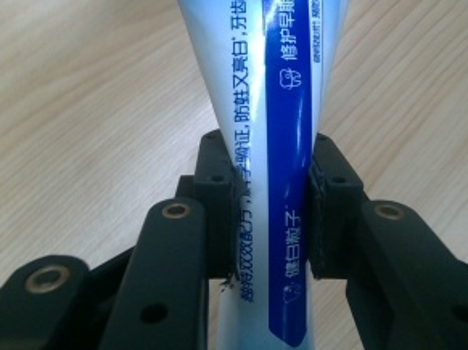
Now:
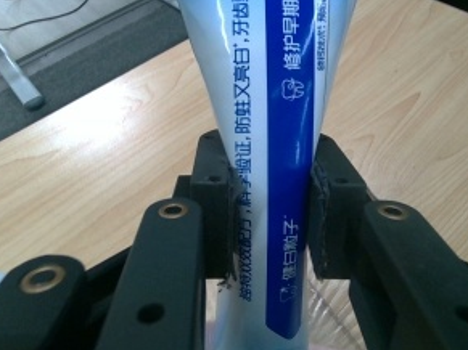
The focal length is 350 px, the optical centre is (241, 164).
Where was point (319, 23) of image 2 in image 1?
moved
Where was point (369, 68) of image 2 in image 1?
out of view
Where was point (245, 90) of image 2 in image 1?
moved
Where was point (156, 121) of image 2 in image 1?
out of view
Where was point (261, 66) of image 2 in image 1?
moved
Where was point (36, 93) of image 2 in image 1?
out of view
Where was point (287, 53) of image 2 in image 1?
moved
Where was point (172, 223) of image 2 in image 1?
on the gripper
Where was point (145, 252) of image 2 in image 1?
on the gripper
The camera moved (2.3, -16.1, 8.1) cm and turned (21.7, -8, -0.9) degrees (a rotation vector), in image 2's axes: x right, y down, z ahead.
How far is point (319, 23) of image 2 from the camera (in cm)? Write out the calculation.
Same point in image 1: it moved, so can't triangulate
Depth ≈ 8.0 cm
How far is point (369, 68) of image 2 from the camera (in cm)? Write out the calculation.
Same point in image 1: out of view, so can't triangulate
Depth ≈ 33.6 cm
